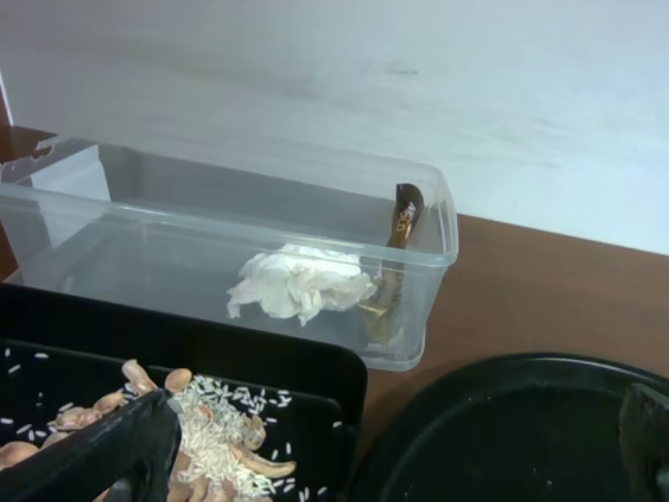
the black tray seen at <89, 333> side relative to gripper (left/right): left
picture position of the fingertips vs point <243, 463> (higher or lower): higher
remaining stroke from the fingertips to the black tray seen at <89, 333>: 17.0 cm
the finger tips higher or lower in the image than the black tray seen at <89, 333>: lower
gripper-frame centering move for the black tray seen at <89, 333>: left: 20.6 cm, then down: 10.6 cm
